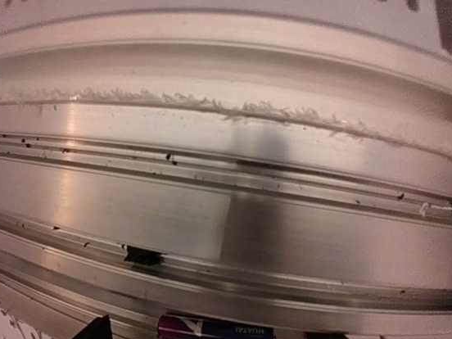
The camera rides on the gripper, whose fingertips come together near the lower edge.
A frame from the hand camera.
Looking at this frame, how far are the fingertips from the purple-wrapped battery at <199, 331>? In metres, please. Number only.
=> 0.009
